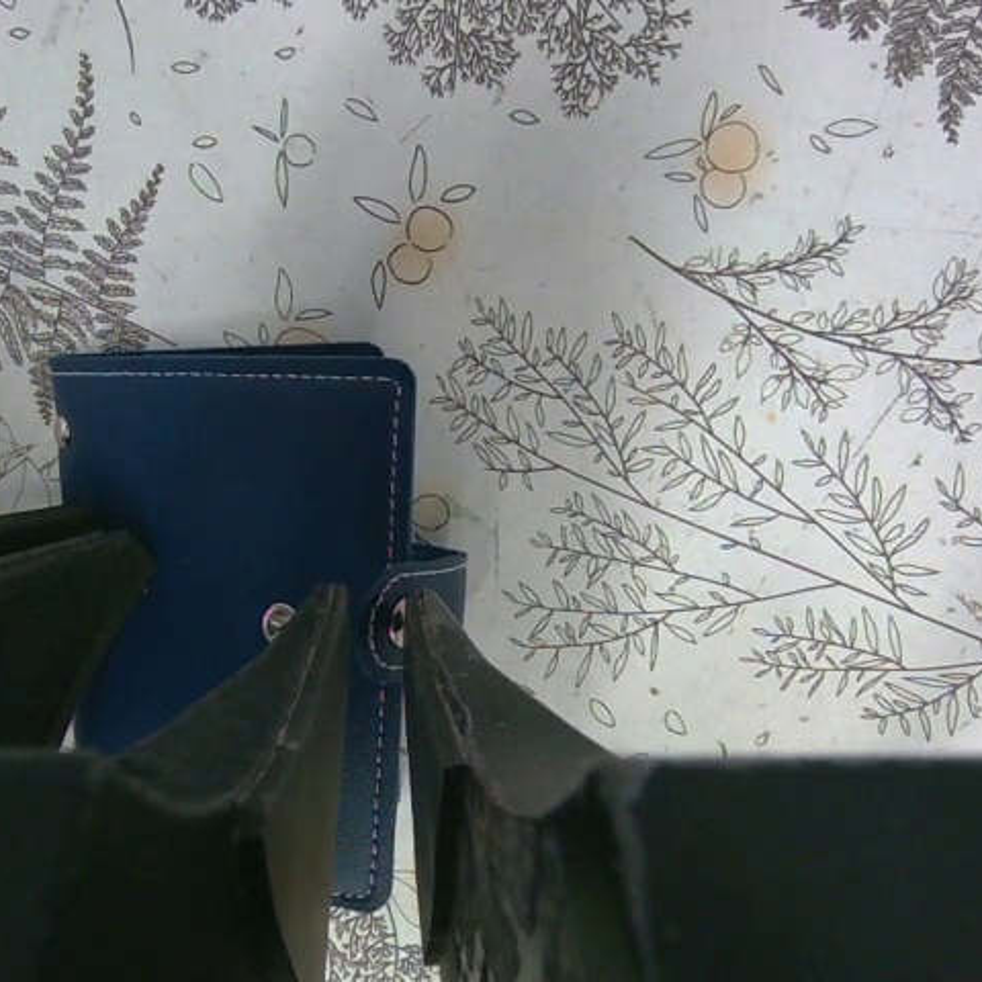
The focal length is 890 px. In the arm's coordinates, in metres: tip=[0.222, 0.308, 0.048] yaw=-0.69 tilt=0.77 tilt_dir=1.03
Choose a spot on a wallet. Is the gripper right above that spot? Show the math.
Wallet: pixel (234, 455)
Where the gripper would land: (381, 597)
Gap right in the image ≈ -0.030 m
Gap up in the image ≈ 0.024 m
Image right, in the arm's axes = (cos(yaw), sin(yaw)) = (cos(-0.69), sin(-0.69)) = (0.771, -0.637)
Image up, in the arm's axes = (-sin(yaw), cos(yaw)) = (0.637, 0.771)
Move = gap right * image right + gap up * image up = -0.030 * (0.771, -0.637) + 0.024 * (0.637, 0.771) = (-0.008, 0.038) m
Goal = tip + move = (0.222, 0.308) + (-0.008, 0.038) = (0.214, 0.346) m
Length of the move = sqrt((-0.008)^2 + 0.038^2) = 0.039 m
Lined up (within 0.02 m)? 0.039 >= 0.02, so no
